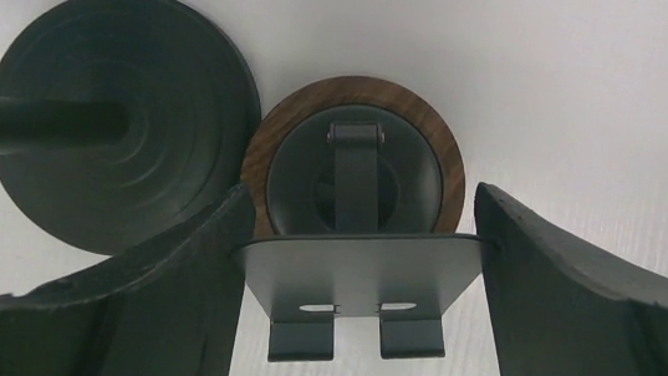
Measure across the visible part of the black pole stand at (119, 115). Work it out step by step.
Real size ~ 11.2 cm
Edge pixels: (21, 208), (216, 26)
Apparent size = sqrt((216 - 21)**2 + (208 - 26)**2) = 267 px
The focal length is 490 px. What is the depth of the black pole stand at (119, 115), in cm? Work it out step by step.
Distance from the camera = focal length * real size / apparent size = 490 * 11.2 / 267 = 20.6 cm
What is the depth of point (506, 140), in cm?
21.5
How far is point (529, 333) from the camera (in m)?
0.10
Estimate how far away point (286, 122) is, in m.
0.19
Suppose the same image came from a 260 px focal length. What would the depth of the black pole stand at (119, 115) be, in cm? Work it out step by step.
Distance from the camera = focal length * real size / apparent size = 260 * 11.2 / 267 = 10.9 cm
